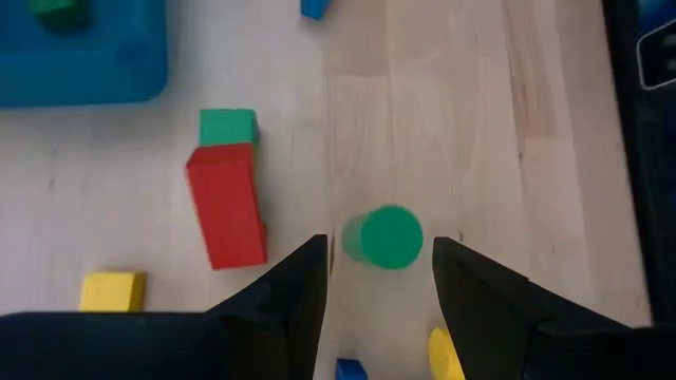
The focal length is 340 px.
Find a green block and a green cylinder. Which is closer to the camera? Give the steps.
Green block: pixel (228, 127), depth ~ 18.7 cm
Green cylinder: pixel (381, 232), depth ~ 15.6 cm
Depths: 15.6 < 18.7
Closer to the camera: green cylinder
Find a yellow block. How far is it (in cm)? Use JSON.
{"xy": [113, 289], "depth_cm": 18.0}
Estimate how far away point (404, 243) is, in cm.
15.6
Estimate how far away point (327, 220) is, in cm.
21.9
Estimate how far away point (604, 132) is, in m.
0.261
